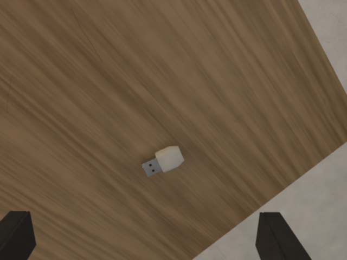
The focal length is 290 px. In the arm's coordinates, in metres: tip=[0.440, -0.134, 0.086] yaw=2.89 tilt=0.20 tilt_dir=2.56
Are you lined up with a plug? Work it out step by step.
Plug: pixel (163, 161)
Where the gripper would land: (131, 138)
Gap right in the picture: about 0.021 m
Gap up in the picture: about -0.015 m
Picture right, in the arm's axes = (cos(yaw), sin(yaw)) = (cos(2.89), sin(2.89)) = (-0.969, 0.249)
Picture up, in the arm's axes = (-sin(yaw), cos(yaw)) = (-0.249, -0.969)
Move = gap right * picture right + gap up * picture up = 0.021 * (-0.969, 0.249) + (-0.015) * (-0.249, -0.969) = (-0.017, 0.020) m
Goal = tip + move = (0.440, -0.134) + (-0.017, 0.020) = (0.423, -0.114) m
Distance to move = sqrt((-0.017)^2 + 0.020^2) = 0.026 m
Lined up (within 0.02 m)? 0.026 >= 0.02, so no
